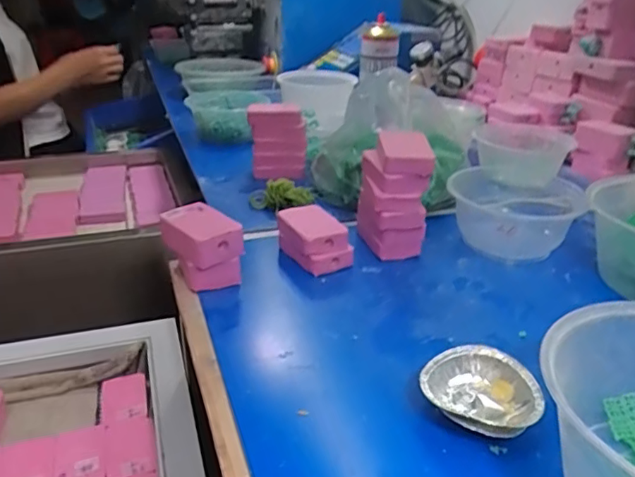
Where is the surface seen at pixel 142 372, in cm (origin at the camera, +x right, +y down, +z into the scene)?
(-20.0, 15.4, 64.4)

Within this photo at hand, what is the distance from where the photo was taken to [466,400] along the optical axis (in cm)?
36.3

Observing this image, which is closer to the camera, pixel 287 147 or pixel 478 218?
pixel 478 218

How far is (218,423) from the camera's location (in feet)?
1.15

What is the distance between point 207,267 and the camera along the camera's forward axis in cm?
47.9

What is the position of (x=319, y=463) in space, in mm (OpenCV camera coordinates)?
(1, 129, 323)

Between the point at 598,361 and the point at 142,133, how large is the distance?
1187mm

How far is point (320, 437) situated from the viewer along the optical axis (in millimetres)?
341

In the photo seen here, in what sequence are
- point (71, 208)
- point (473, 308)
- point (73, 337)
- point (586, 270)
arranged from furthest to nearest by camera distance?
point (71, 208) → point (73, 337) → point (586, 270) → point (473, 308)

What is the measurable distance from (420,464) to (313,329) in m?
0.14

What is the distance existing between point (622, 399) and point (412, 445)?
13.8 centimetres

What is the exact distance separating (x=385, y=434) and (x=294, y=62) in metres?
0.95

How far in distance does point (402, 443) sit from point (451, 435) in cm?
3.2

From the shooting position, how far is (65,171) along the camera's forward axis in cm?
101.8

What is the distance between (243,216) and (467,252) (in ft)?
0.88

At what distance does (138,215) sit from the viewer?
90.6 cm

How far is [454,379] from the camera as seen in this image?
1.212 ft

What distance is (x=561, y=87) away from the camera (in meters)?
0.86

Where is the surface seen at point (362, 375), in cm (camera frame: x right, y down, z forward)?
(3.2, 9.6, 39.7)

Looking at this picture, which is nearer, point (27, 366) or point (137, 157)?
point (27, 366)

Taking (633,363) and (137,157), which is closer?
(633,363)

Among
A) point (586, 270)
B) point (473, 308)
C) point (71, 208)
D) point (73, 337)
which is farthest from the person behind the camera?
point (71, 208)

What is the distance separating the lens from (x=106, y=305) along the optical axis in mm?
800
